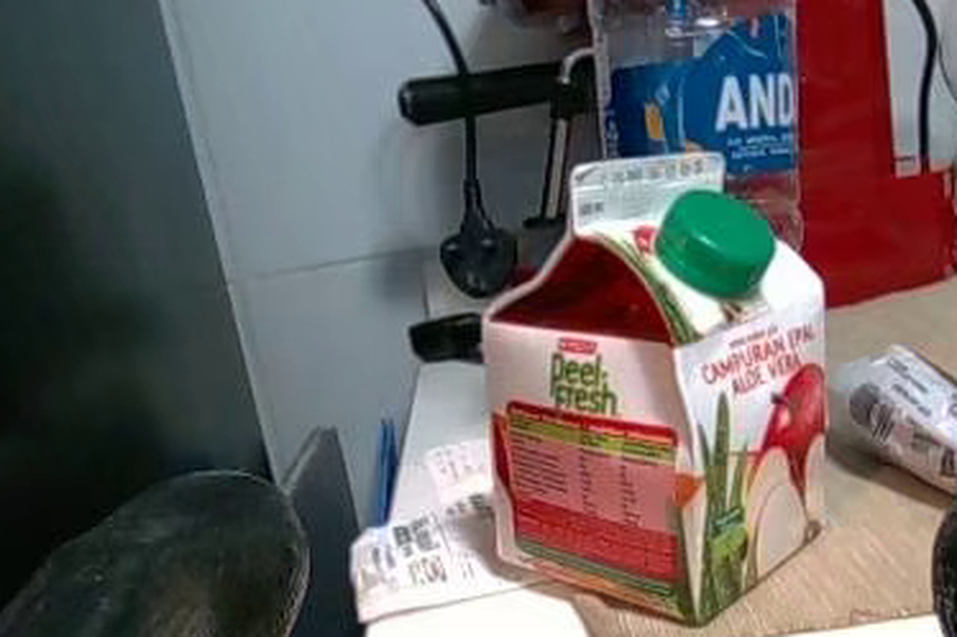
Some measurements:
Someone sharing the camera's viewpoint is told to glance toward the juice carton at pixel (656, 361). With 12 o'clock straight ahead, should they glance nearer 3 o'clock or 9 o'clock? Return JSON.
=> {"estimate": "3 o'clock"}
Would cropping away the right half of this picture keep the juice carton at pixel (656, 361) in view? Return JSON.
=> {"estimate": "no"}
